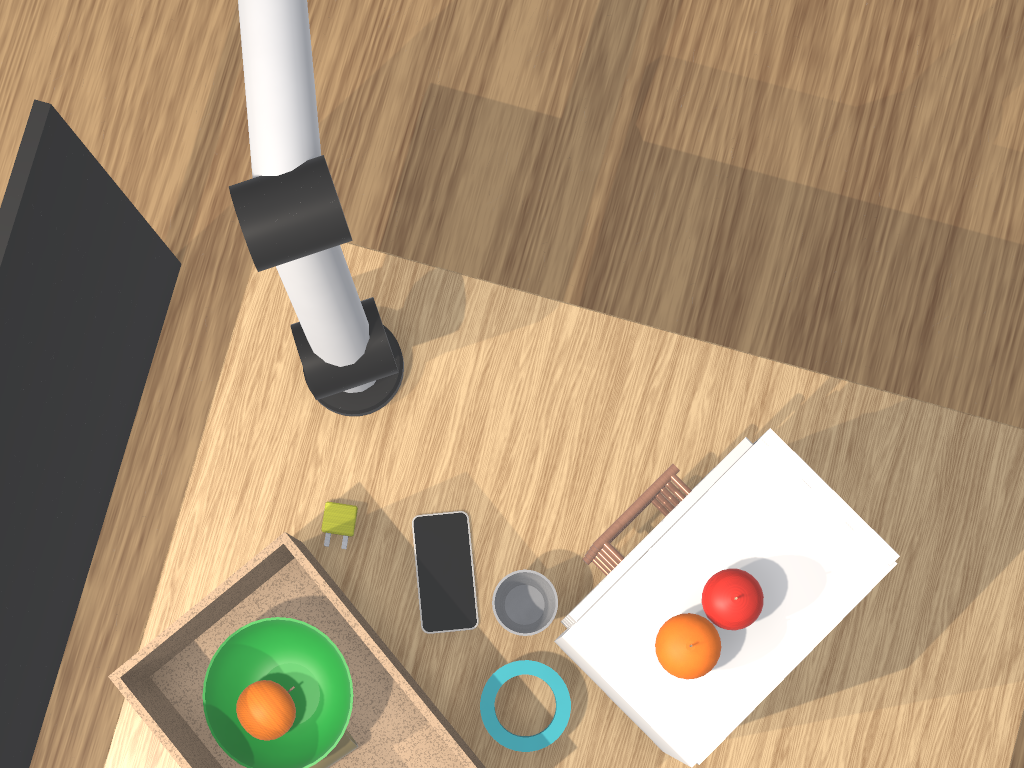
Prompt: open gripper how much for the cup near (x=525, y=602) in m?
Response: 0.08

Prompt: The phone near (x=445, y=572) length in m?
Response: 0.15

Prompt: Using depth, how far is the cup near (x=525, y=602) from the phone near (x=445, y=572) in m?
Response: 0.11

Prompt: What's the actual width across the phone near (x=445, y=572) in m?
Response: 0.07

